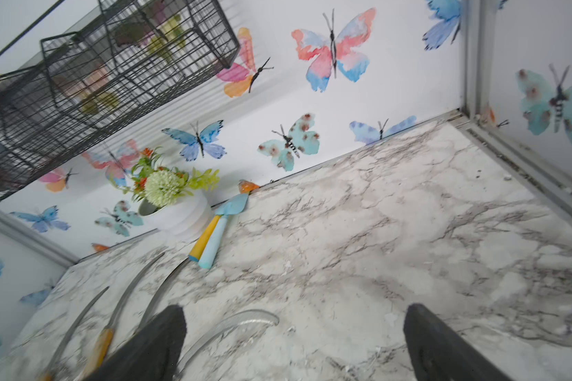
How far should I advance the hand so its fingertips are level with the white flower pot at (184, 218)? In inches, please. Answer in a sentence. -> In the pointing direction, the distance still to close between the jaws and the white flower pot at (184, 218) is 13.3 in.
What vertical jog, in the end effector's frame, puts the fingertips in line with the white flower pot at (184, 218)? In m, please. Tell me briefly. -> Shift 0.183 m down.
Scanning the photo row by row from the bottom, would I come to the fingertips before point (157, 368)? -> No.
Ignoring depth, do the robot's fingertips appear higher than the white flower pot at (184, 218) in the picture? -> No.
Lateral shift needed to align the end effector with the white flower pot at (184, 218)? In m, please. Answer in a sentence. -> The side-to-side move that centers the gripper on the white flower pot at (184, 218) is 0.219 m left.
